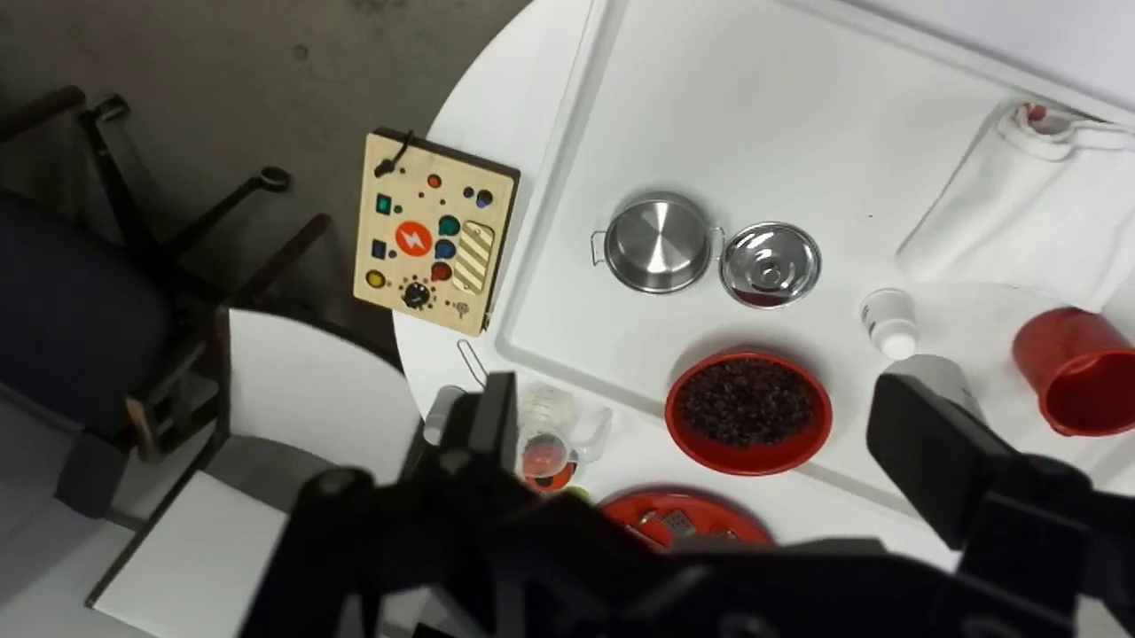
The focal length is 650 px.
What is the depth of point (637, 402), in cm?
74.9
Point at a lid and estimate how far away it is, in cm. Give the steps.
Location: (770, 265)
Edge pixels: (721, 265), (820, 265)
Size in pixels = 820 - 721 = 99 px
Real size ≈ 9.2 cm
Distance = focal length * real size / size in pixels = 650 * 9.2 / 99 = 60.4 cm
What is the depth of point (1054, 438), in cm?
66.7
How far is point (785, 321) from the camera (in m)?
0.660
